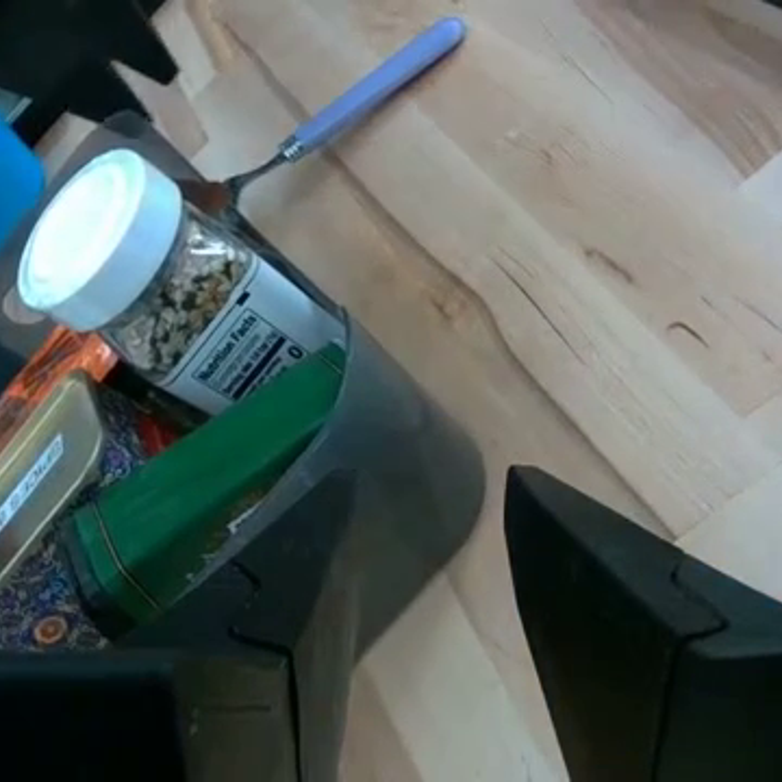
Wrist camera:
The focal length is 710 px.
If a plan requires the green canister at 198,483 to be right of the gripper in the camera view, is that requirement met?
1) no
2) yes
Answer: 1
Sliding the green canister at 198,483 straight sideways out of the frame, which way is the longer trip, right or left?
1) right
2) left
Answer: 1
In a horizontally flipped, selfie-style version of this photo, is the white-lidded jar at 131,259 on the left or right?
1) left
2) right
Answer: 2
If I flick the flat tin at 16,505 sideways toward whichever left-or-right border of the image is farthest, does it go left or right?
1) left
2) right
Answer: 2
